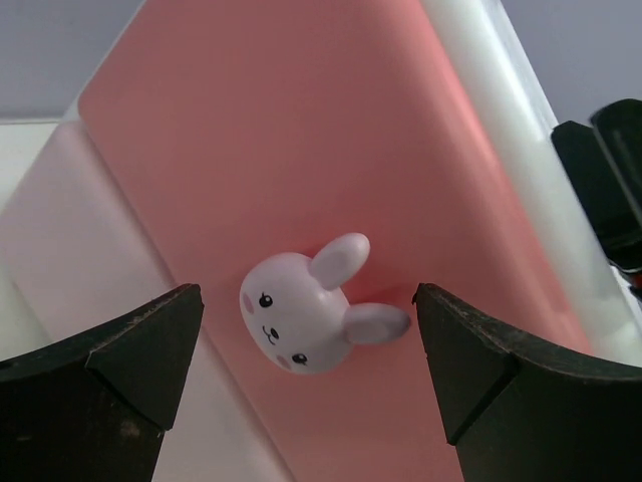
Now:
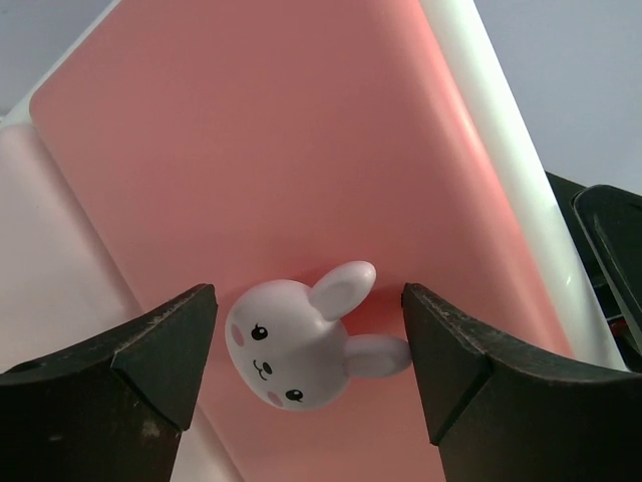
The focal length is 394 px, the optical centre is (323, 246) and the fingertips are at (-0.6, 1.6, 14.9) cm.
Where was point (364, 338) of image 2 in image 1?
[364, 306]
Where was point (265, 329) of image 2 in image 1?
[270, 298]
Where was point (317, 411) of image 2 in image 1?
[323, 373]
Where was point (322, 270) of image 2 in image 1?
[324, 243]
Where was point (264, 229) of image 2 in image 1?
[272, 210]
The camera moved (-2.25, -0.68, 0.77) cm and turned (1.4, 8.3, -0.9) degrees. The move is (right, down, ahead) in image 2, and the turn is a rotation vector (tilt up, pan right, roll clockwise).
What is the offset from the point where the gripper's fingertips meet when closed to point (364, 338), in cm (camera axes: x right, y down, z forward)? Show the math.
Match in image 1: (364, 306)
Lens distortion: small
With the camera's turn undone = (364, 306) rotated by (-1.4, -8.3, 0.9) degrees = (306, 316)
Shift in x = 306 - 364 = -58 px
Pixels from centre = 306 - 323 = -17 px
Depth = (focal length · move right - pixels from centre · move ahead) / shift = (394 · (-2.25) - (-17) · 0.77) / (-58) = (-886.5 - (-13.09)) / (-58) = -873.41 / (-58) = 15.1 cm
Right of the camera = (x - centre x) · depth / focal length = (364 - 323) · 15.1 / 394 = 1.6 cm
Down from the camera = (y - centre y) · depth / focal length = (338 - 246) · 15.1 / 394 = 3.5 cm
From the fingertips = (right, down, depth) - fingertips = (1.6, 3.5, 15.1) - (-0.6, 1.6, 14.9) = (2.2, 1.9, 0.2) cm
If I closed now, would that point be between the fingertips? maybe
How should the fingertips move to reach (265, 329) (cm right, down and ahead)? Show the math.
Match in image 1: (270, 298)
Lens distortion: small
With the camera's turn undone = (270, 298) rotated by (-1.4, -8.3, 0.9) degrees = (209, 308)
Shift in x = 209 - 265 = -56 px
Pixels from centre = 209 - 323 = -114 px
Depth = (focal length · move right - pixels from centre · move ahead) / shift = (394 · (-2.25) - (-114) · 0.77) / (-56) = (-886.5 - (-87.78)) / (-56) = -798.72 / (-56) = 14.3 cm
Right of the camera = (x - centre x) · depth / focal length = (265 - 323) · 14.3 / 394 = -2.1 cm
Down from the camera = (y - centre y) · depth / focal length = (329 - 246) · 14.3 / 394 = 3.0 cm
From the fingertips = (right, down, depth) - fingertips = (-2.1, 3.0, 14.3) - (-0.6, 1.6, 14.9) = (-1.5, 1.4, -0.6) cm
If I closed now, would that point be between the fingertips? yes
